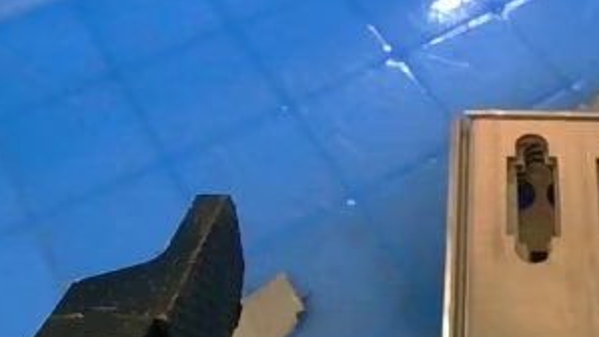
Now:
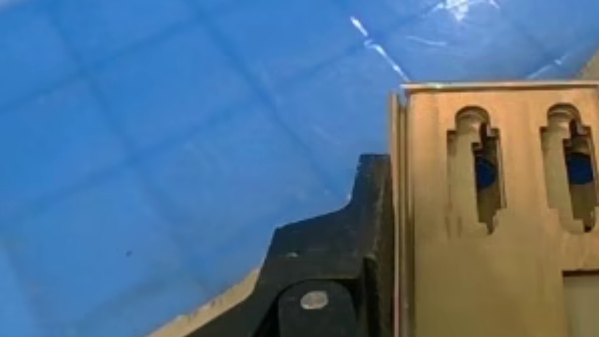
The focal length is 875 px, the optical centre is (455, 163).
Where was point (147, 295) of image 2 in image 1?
hidden
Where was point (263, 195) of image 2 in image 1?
[288, 203]
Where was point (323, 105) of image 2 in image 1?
[347, 118]
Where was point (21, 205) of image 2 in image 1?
[52, 201]
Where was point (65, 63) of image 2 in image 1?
[96, 64]
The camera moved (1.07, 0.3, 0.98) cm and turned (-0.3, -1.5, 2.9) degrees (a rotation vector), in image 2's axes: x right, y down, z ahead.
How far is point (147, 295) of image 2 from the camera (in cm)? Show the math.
Same point in image 1: hidden, so can't triangulate
Depth by eye ~ 19.6 cm
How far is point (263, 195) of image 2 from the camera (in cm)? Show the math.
Same point in image 1: (288, 203)
Lens distortion: small
Without the rotation = (288, 203) rotated by (0.3, 1.5, -2.9) degrees = (314, 206)
Shift in x = 314 - 263 = 51 px
Pixels from centre = 314 - 455 = -141 px
Depth = (focal length * move right - pixels from centre * move ahead) / shift = (875 * 1.07 - (-141) * 0.98) / 51 = (936.25 - (-138.18)) / 51 = 1074.43 / 51 = 21.1 cm
